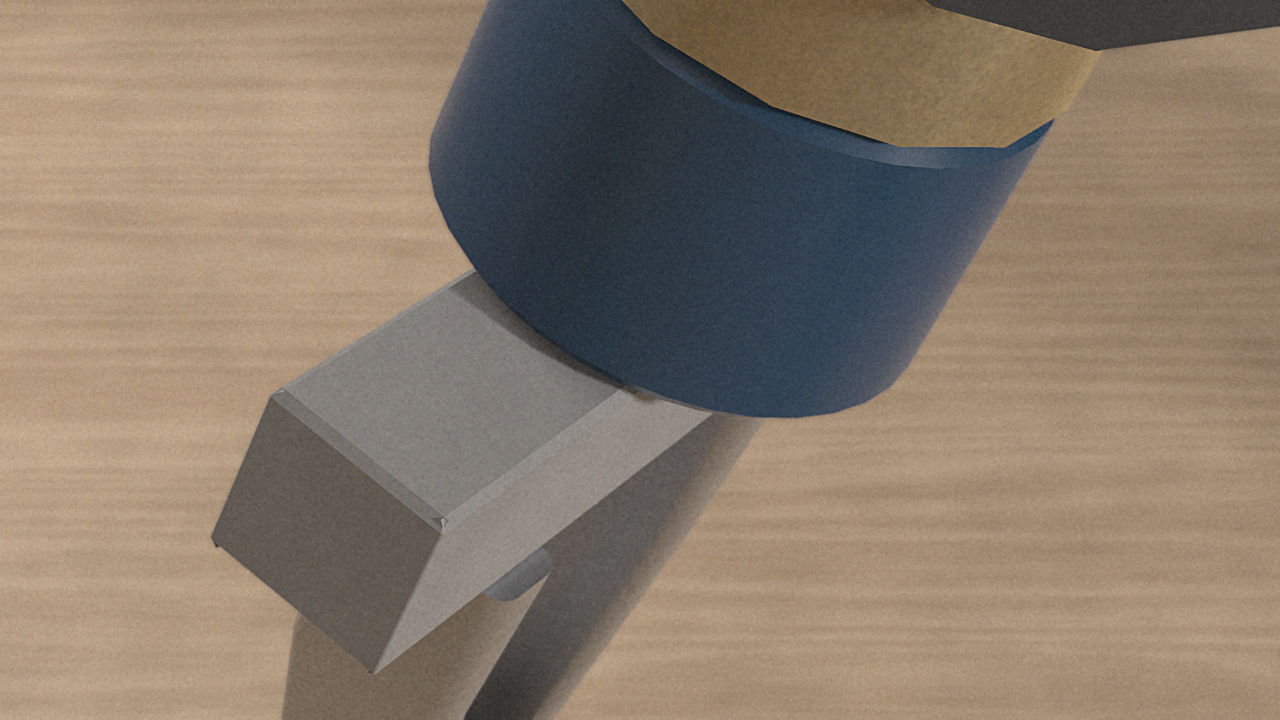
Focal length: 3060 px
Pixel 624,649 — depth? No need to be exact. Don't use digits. Sixty-two centimetres
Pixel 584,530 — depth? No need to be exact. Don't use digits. Forty-five centimetres
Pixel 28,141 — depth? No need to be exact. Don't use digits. Seventy-four centimetres
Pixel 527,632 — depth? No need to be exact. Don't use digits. Forty-five centimetres
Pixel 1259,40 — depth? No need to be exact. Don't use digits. Seventy-six centimetres
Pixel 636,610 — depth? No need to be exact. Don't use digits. Sixty-three centimetres
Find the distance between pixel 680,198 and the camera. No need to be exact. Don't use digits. Thirty-four centimetres
